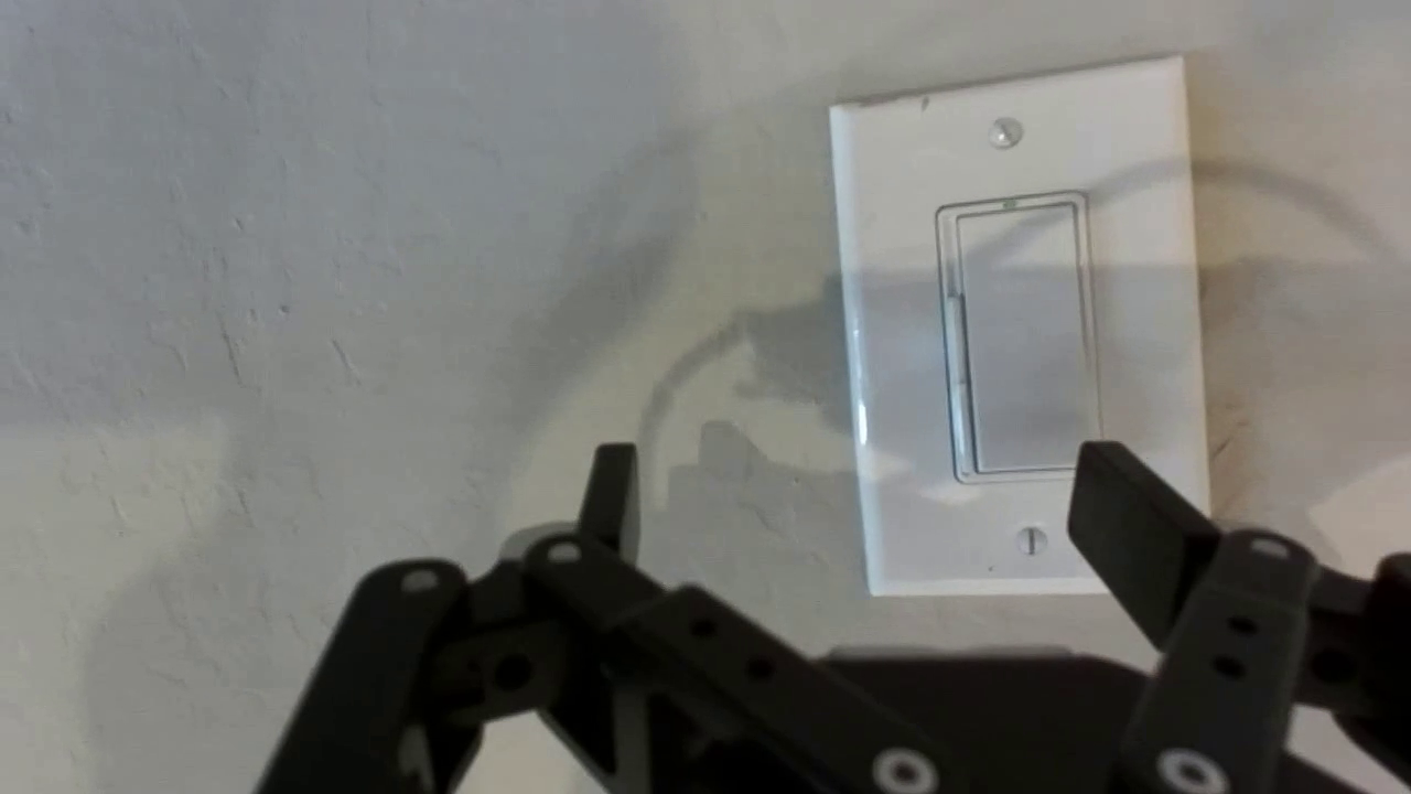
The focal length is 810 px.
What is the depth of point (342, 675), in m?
0.09
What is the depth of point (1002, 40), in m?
0.20
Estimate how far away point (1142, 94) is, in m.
0.18
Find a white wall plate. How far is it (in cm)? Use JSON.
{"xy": [1016, 233], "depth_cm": 19.0}
